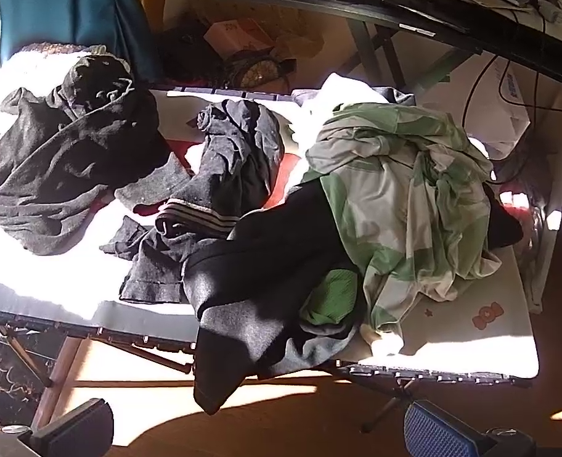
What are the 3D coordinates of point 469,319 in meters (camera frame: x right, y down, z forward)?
(0.266, 0.121, 0.598)

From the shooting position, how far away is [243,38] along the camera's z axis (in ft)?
3.734

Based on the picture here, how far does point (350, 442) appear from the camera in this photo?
37.06 inches

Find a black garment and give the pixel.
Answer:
(257, 293)

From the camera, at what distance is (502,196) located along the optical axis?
3.765 ft

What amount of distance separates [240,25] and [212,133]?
57.0 centimetres

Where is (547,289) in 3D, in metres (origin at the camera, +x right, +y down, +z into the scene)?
(0.864, 0.168, 1.296)

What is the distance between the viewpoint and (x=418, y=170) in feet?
1.867

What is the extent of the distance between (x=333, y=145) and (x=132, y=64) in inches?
22.14

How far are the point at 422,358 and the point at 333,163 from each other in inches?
10.79

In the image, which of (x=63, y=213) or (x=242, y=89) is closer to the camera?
(x=63, y=213)

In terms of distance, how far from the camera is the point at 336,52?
1316 mm

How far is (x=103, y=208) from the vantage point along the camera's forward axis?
637 millimetres

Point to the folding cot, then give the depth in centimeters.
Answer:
(472,349), 57.3 centimeters

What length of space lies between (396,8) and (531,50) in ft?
0.844

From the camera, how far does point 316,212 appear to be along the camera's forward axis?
563 millimetres

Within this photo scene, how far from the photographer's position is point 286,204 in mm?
587

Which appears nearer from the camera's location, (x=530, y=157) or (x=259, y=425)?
(x=259, y=425)

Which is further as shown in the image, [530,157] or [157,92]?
[530,157]
